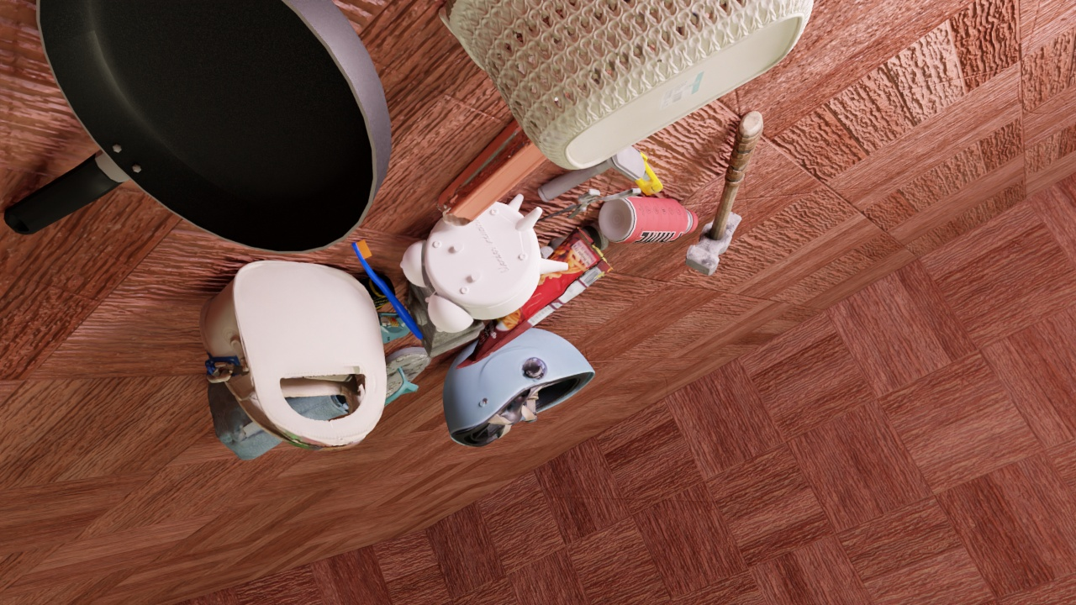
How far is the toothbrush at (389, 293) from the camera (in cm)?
89.4
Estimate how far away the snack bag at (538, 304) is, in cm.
91.5
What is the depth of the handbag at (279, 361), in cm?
81.3
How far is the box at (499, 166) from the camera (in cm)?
77.4
